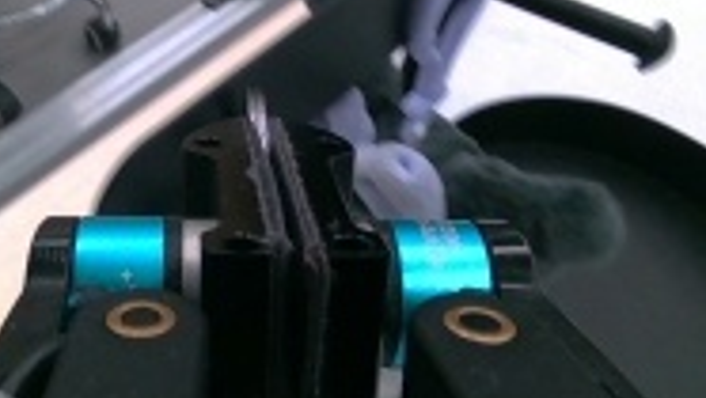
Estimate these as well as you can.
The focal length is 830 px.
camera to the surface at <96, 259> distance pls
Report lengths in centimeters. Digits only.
8.2
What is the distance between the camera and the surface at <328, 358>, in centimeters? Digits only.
8.2
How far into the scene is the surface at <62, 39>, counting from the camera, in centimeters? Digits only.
129.7
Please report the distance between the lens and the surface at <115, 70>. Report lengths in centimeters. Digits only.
128.0
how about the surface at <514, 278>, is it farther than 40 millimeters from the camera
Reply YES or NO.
YES
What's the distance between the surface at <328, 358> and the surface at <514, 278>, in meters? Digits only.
0.021
